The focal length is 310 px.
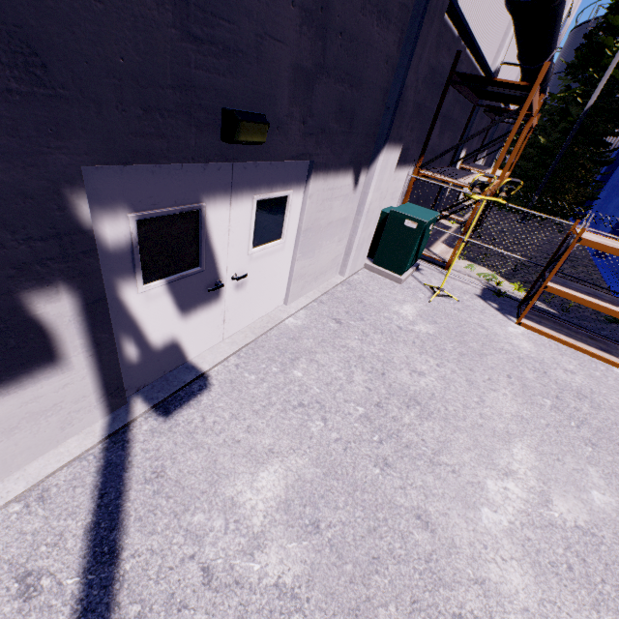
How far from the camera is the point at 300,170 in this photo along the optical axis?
14.2 feet

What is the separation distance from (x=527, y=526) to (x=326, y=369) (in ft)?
9.28

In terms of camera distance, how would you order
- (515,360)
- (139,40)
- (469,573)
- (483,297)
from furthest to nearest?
(483,297)
(515,360)
(469,573)
(139,40)

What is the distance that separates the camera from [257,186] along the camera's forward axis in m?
3.76

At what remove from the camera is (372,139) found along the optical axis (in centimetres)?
558

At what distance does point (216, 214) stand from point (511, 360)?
5.73 metres

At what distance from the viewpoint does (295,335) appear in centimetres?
516

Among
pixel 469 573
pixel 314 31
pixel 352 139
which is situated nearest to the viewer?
pixel 469 573

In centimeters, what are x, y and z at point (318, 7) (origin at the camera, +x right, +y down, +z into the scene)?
(9, -312, 320)

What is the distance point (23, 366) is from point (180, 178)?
6.52 ft

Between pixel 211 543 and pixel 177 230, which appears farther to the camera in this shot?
pixel 177 230

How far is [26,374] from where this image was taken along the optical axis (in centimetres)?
243

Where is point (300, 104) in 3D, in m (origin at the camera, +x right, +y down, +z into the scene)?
(-0.11, -2.39, 3.62)

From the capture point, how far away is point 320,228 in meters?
5.45

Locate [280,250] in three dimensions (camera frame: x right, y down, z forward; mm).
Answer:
(-459, -926, 4816)

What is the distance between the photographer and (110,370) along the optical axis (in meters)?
3.08

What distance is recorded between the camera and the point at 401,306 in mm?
6695

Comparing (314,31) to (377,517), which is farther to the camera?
(314,31)

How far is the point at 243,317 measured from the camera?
4816 millimetres

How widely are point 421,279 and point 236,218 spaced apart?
5.82 m

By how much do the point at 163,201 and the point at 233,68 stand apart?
132 cm

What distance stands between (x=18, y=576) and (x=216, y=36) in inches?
171

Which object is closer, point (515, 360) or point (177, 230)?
point (177, 230)
